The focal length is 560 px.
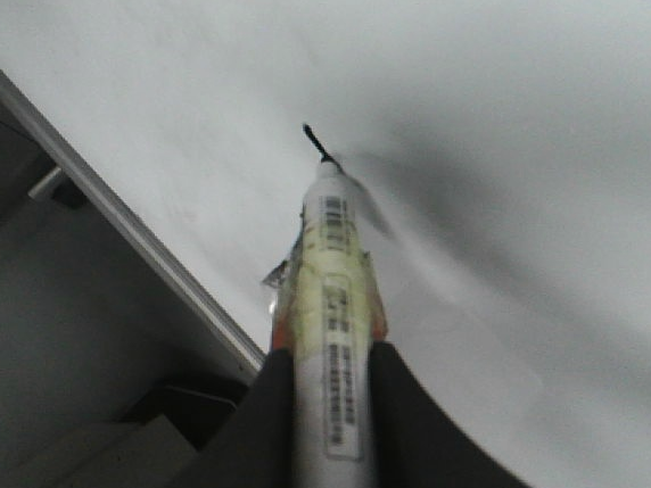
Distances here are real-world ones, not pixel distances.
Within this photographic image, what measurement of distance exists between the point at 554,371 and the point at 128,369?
3.733ft

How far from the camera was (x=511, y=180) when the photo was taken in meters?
0.12

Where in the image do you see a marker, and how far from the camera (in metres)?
[331,274], 0.120 metres

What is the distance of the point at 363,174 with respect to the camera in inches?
6.22

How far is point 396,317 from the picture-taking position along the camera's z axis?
0.595ft

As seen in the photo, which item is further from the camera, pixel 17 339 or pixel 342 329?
pixel 17 339

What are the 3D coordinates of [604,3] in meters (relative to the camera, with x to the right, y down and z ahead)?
(0.048, -0.041, 0.095)

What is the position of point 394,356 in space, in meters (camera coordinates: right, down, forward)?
(0.013, 0.022, 0.109)

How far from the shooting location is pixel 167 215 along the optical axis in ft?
0.85

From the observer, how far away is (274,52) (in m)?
0.16

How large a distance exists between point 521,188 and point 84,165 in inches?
9.75

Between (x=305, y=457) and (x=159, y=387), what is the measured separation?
3.258 feet

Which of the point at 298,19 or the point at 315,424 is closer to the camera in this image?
the point at 315,424

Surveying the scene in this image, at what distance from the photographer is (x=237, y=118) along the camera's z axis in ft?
0.61

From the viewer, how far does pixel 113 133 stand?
0.835 ft

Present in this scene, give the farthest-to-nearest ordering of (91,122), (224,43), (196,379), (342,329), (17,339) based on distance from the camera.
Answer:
(17,339) → (196,379) → (91,122) → (224,43) → (342,329)

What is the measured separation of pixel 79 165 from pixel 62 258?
1029 millimetres

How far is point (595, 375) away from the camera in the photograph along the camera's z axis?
137 millimetres
